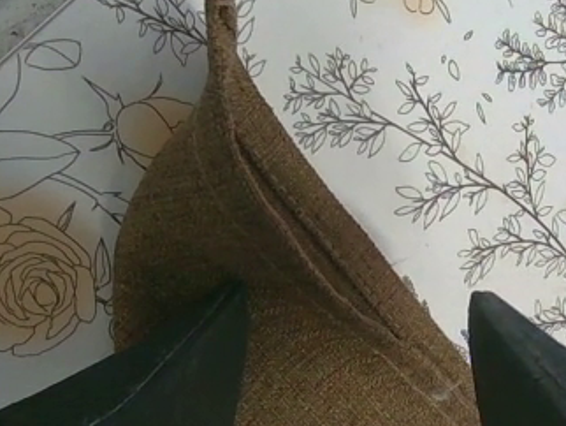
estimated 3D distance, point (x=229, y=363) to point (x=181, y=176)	3.8 centimetres
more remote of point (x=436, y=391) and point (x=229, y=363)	Point (x=436, y=391)
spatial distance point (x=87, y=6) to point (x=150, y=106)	2.2 centimetres
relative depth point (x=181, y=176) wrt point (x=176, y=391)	4.0 centimetres
